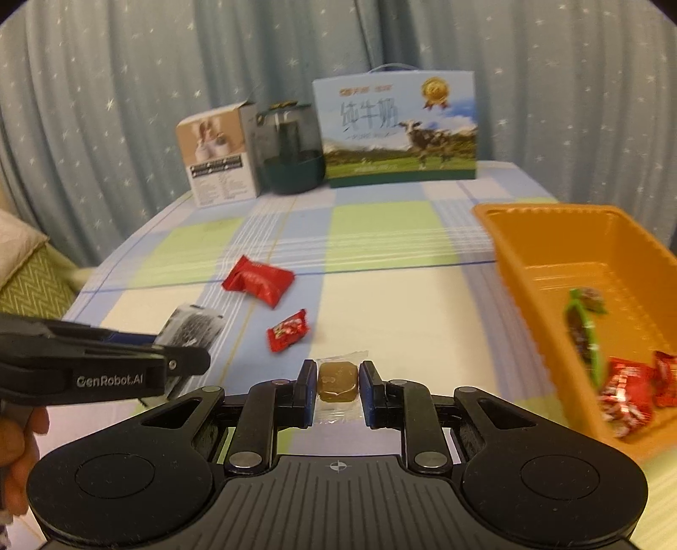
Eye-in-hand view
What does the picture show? A black gripper holds a small wrapped item over a checked tablecloth, with wrapped sweets, an orange bin, boxes and a dark jug around it and another gripper at the left.
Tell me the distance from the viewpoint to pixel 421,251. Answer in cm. It's about 35.3 cm away.
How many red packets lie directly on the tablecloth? There are two red packets on the tablecloth.
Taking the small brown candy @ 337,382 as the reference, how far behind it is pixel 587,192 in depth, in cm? Something like 59.4 cm.
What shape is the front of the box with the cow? Rectangular
